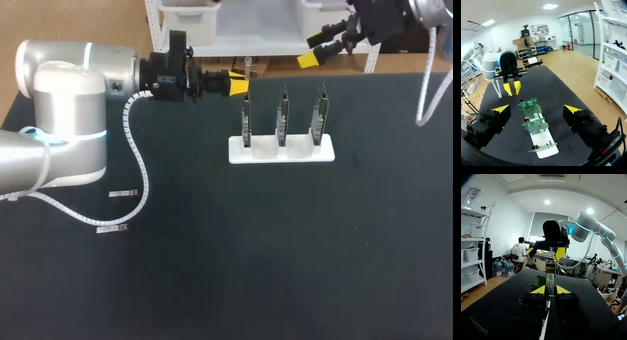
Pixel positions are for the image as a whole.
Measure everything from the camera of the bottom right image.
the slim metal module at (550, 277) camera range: 0.4 feet
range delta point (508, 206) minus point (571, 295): 5.7 feet
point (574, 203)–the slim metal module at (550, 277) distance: 8.1 feet
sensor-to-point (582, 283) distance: 1.9 feet
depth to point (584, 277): 7.6 feet
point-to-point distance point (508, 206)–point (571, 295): 9.1 feet
